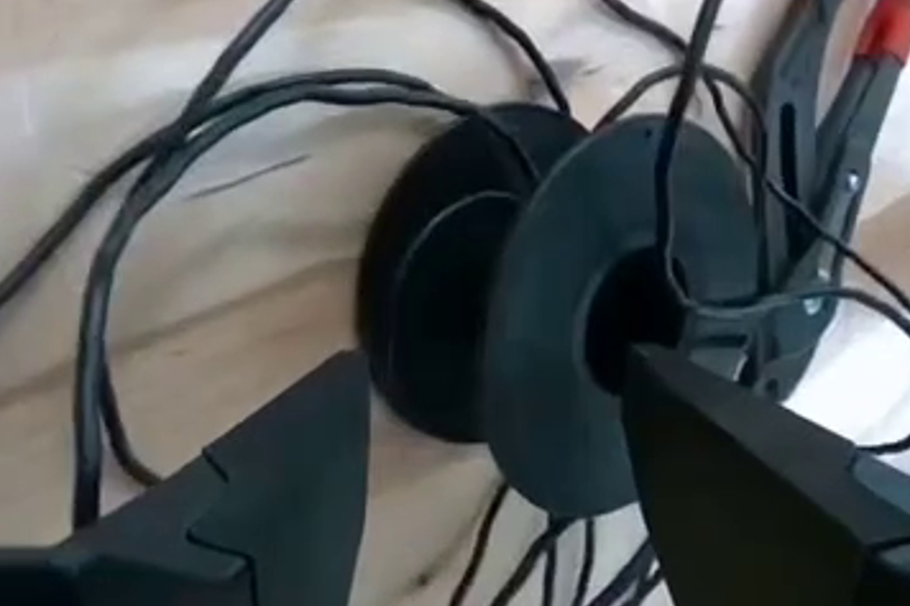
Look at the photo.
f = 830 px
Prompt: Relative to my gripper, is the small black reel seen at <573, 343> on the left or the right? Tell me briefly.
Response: Going by the photo, right.

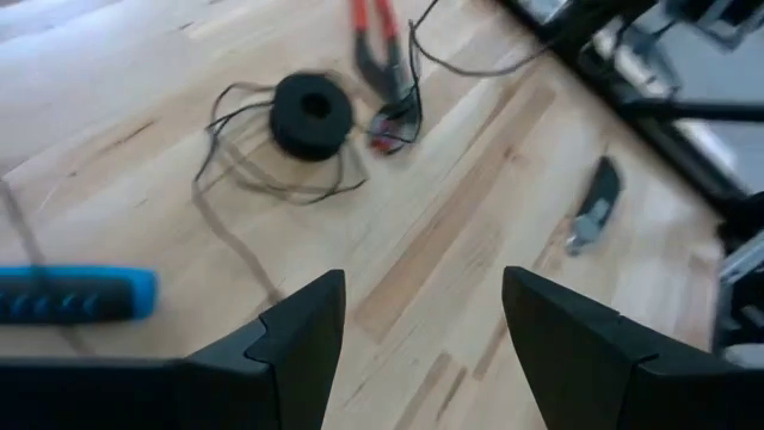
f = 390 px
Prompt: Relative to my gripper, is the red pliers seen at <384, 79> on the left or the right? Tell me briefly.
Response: Going by the photo, left.

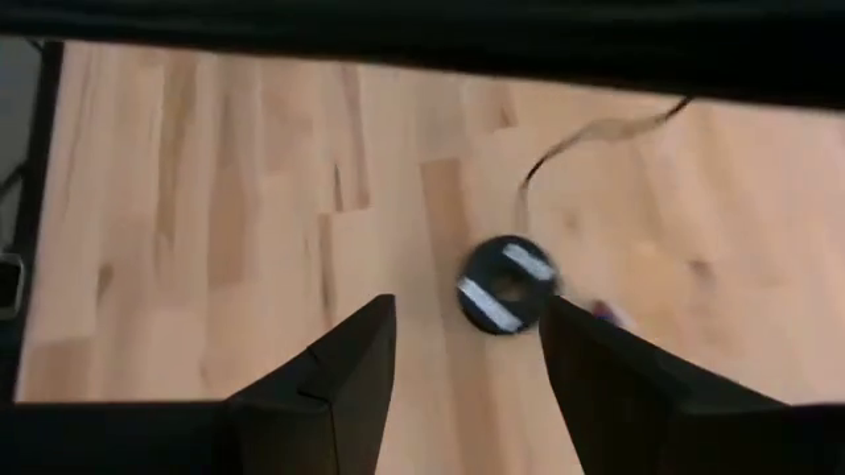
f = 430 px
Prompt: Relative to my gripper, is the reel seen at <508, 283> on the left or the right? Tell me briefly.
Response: Going by the photo, right.

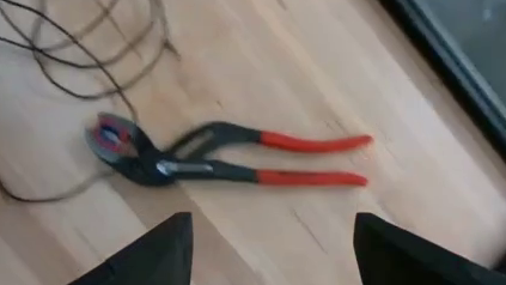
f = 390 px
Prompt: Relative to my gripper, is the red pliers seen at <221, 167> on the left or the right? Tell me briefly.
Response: Going by the photo, left.

